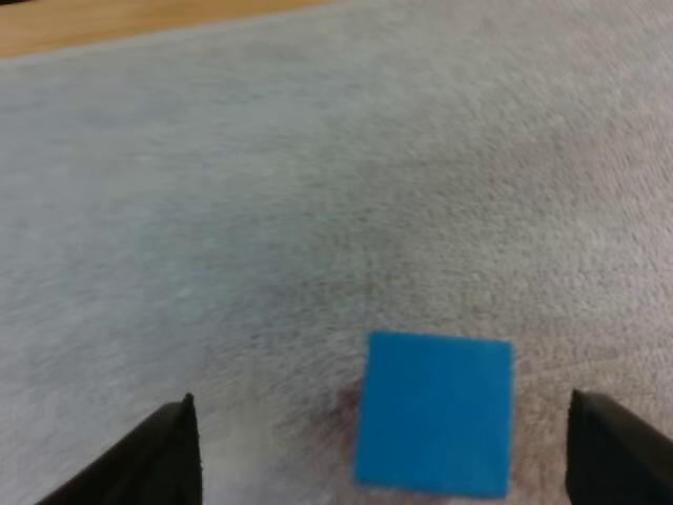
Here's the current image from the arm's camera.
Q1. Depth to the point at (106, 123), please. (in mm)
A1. 297

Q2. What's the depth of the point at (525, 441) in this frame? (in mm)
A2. 236

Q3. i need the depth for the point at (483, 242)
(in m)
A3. 0.268

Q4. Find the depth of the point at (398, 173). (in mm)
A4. 282

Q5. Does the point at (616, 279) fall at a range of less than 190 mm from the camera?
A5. No

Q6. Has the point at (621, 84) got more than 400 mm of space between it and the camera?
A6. No

